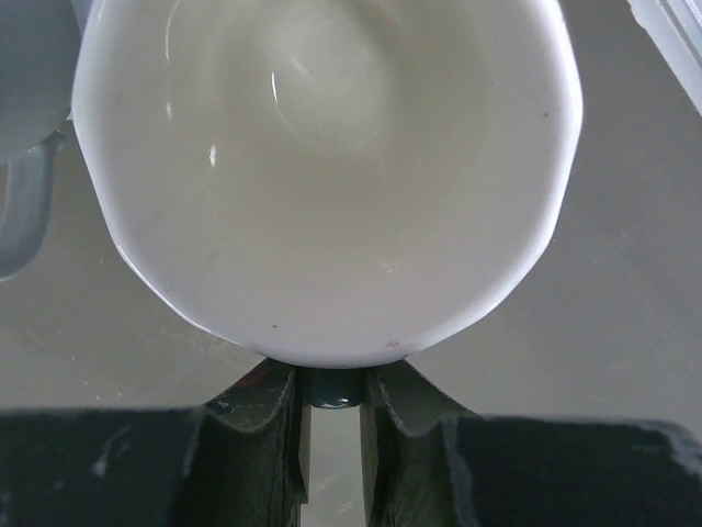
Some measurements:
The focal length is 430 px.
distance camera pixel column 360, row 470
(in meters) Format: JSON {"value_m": 0.275}
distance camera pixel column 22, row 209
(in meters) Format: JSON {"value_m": 0.136}
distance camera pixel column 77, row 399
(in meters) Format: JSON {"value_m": 0.248}
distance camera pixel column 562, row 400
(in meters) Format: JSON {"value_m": 0.249}
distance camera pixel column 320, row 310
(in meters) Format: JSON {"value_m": 0.099}
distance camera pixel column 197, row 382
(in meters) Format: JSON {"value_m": 0.242}
